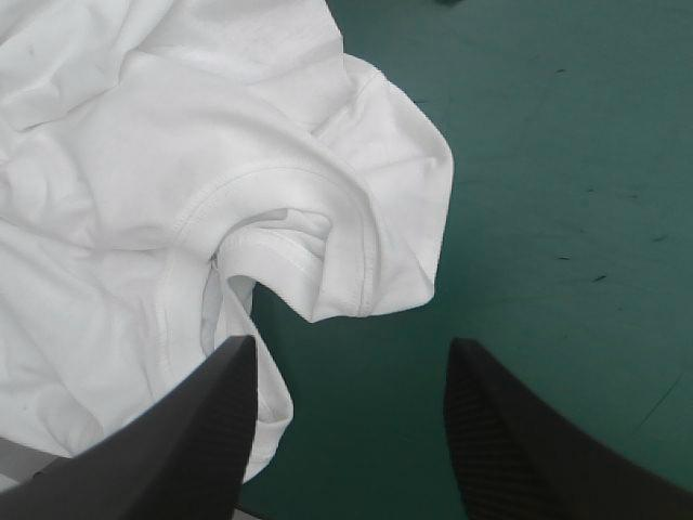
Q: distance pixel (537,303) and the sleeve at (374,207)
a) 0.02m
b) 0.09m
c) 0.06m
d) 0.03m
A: b)
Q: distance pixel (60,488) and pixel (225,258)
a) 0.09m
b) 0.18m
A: b)
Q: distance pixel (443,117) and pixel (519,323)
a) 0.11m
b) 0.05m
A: a)
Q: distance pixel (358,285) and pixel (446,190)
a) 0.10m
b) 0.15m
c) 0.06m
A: c)
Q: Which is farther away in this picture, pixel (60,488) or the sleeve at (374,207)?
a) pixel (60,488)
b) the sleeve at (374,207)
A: b)
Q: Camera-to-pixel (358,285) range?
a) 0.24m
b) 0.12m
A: a)
